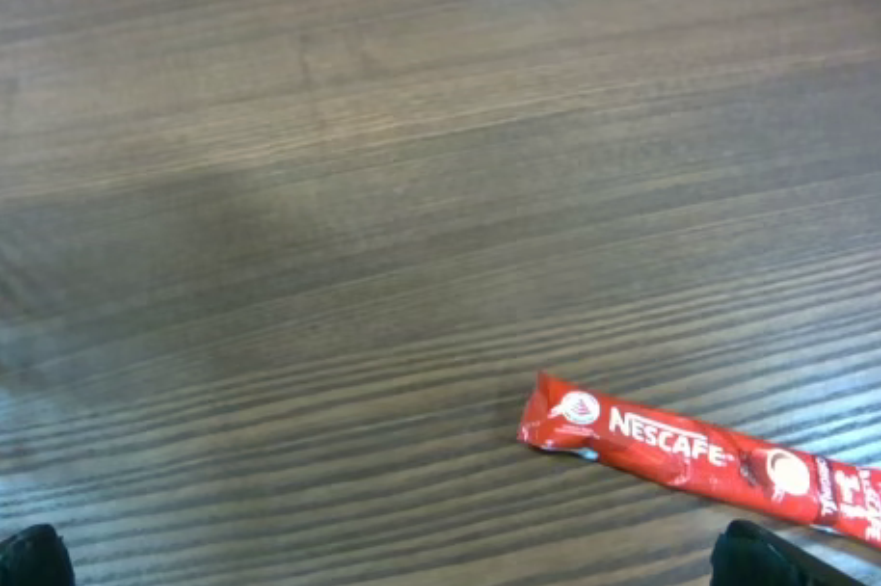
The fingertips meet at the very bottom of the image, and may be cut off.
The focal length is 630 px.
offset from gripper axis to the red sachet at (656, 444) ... 4.0 inches to the right, 2.9 inches down
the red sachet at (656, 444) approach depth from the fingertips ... 5.1 inches
